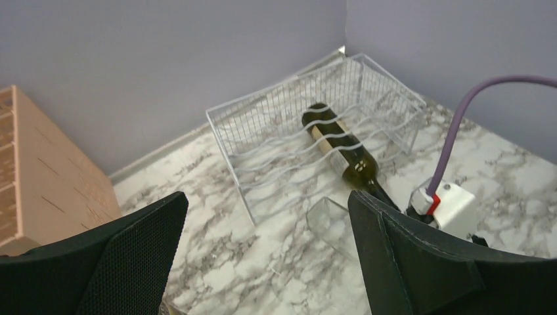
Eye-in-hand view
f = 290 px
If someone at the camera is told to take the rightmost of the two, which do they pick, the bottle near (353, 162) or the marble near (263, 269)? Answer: The bottle.
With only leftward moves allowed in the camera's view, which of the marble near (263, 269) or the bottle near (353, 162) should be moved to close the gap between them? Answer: The bottle.
